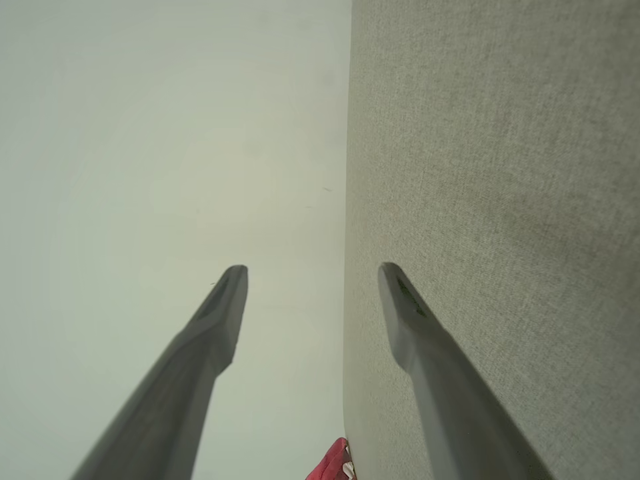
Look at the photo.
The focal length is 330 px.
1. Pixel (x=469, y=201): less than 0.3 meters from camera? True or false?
true
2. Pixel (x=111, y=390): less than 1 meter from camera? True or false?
true
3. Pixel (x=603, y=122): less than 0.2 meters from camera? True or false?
true
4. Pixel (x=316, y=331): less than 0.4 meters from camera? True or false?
false
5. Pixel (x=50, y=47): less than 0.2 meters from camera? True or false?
false
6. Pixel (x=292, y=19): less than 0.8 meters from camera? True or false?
true
